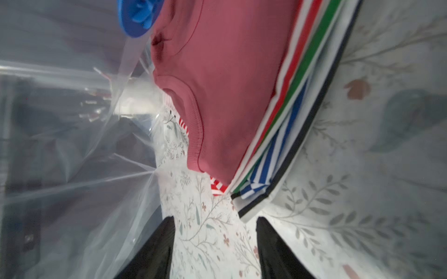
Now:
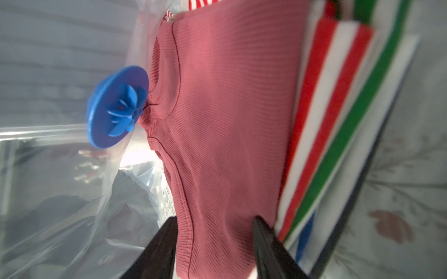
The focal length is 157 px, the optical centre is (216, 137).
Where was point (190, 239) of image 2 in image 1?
[200, 138]
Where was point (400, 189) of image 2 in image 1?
[368, 60]
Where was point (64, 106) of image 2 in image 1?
[65, 44]
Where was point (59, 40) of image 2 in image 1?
out of view
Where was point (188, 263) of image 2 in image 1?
[197, 154]
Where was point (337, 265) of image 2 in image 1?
[315, 135]
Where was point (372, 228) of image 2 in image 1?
[345, 96]
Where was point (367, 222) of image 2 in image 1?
[342, 93]
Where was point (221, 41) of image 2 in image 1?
out of view
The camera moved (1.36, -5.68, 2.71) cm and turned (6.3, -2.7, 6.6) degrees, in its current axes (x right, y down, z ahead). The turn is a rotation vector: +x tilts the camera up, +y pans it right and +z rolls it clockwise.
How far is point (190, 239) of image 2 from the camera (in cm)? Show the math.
Same point in image 1: (200, 138)
Lens distortion: small, but non-square pixels can throw off triangulation
Estimated depth ~ 12.5 cm
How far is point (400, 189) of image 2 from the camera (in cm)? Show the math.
Same point in image 1: (368, 60)
Lens distortion: small, but non-square pixels can throw off triangulation
Estimated depth ~ 5.7 cm
